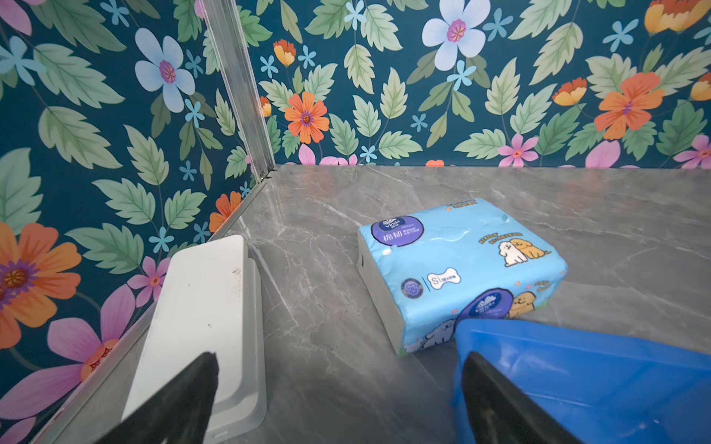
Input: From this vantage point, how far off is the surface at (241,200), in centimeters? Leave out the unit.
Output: 50.6
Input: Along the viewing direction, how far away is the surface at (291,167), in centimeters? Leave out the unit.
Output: 48.6
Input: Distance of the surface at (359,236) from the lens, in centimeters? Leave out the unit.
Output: 24.3
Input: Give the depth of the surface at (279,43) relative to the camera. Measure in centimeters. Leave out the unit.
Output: 41.5
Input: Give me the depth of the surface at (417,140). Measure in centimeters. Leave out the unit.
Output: 45.3
